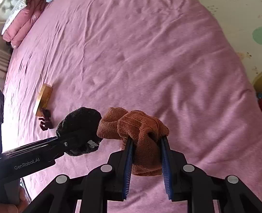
(1) Find the difference in distance from the camera, the bed at (146, 37) versus the crumpled orange sock at (139, 134).
Solution: About 20.9 centimetres.
(2) Depth comparison between the surface at (205, 66) and the grey sock at (80, 129): which is farther?
Solution: The surface at (205, 66).
(3) Estimate the camera's range to the small gold box at (44, 99).
Solution: About 48.9 centimetres.
(4) Estimate the distance between the camera and the surface at (157, 86).
Solution: About 28.6 centimetres.
(5) Give the depth of the surface at (147, 202) relative to the camera.
Solution: About 23.4 centimetres.
(6) What is the depth value of the surface at (178, 51)?
Solution: About 27.9 centimetres.
